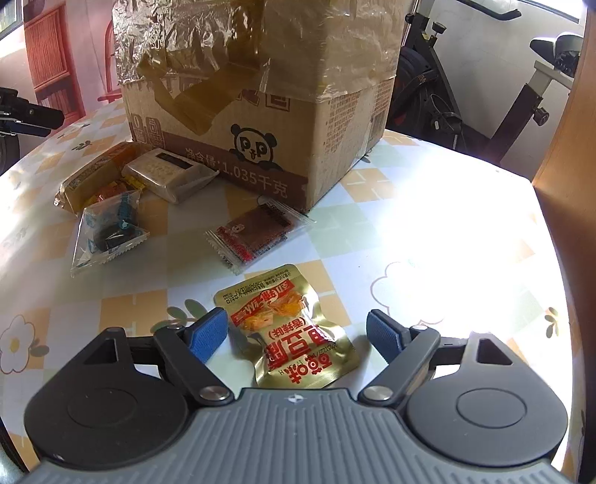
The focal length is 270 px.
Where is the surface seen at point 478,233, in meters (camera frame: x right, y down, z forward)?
(0.173, -0.011, 0.223)

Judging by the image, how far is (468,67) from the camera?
86.6 centimetres

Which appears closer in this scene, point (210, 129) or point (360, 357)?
point (360, 357)

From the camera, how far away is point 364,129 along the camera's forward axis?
256mm

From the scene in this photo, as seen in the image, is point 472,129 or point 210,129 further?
point 472,129

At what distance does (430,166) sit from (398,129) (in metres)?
0.922

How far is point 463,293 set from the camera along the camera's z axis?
176 millimetres

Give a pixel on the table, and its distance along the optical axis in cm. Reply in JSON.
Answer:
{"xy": [428, 231], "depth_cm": 22.2}

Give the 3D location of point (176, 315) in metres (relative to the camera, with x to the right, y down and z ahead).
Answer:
(-0.076, 0.044, 0.161)

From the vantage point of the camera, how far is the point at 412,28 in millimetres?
791

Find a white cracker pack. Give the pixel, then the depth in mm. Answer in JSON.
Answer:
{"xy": [168, 175], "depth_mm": 237}

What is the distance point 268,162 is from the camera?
21.1 cm

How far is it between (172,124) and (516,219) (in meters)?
0.392

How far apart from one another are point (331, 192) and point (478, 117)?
112.9 cm

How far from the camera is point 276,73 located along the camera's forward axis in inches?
6.09

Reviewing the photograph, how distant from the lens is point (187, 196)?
240 millimetres

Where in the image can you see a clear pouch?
(106, 233)

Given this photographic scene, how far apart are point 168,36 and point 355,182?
0.749ft

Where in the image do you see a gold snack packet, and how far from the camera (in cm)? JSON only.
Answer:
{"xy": [294, 331], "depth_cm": 13.0}

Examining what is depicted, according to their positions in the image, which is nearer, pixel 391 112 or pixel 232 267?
pixel 232 267

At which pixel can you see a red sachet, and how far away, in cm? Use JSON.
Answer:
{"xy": [257, 231], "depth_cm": 21.3}

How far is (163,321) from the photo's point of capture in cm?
15.7
